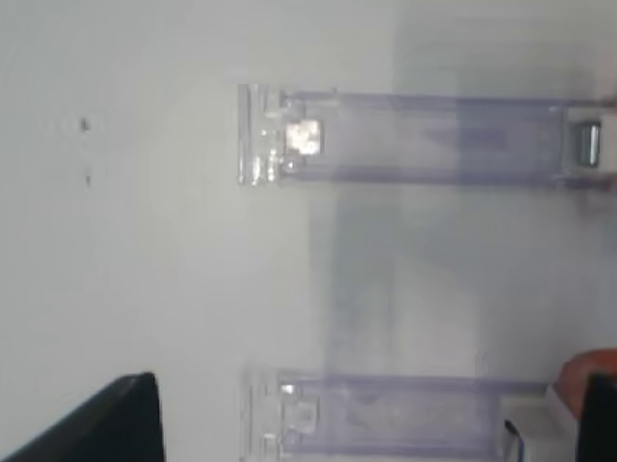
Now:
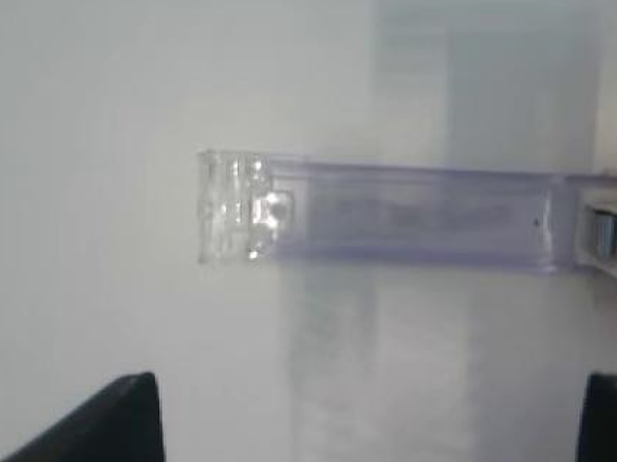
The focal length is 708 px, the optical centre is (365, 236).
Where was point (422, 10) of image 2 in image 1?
out of view
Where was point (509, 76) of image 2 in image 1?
out of view
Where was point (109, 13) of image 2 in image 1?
out of view
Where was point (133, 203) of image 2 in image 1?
out of view
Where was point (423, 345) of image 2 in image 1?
out of view
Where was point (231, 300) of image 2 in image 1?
out of view
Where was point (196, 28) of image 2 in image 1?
out of view
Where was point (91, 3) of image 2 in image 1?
out of view
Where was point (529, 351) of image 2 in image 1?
out of view
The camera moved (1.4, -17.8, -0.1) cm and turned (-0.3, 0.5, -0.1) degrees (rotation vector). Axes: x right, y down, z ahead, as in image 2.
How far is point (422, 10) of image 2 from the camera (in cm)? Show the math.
Same point in image 1: out of view, so can't triangulate
Depth by eye ~ 24.7 cm
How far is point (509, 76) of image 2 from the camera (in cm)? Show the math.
Same point in image 1: out of view, so can't triangulate
Depth by eye ~ 25.0 cm
